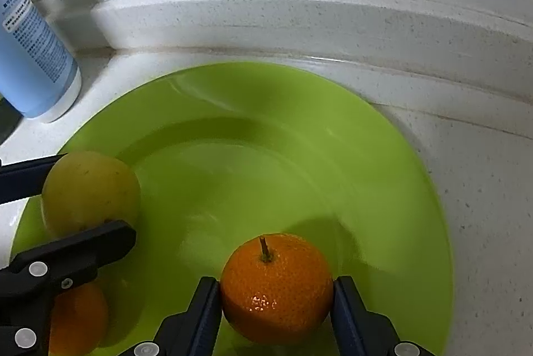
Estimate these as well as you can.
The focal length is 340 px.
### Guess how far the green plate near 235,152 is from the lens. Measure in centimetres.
17.1cm

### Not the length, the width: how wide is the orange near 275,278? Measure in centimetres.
3.7cm

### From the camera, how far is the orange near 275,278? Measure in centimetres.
10.4cm

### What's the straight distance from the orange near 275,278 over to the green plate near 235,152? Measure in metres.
0.084m

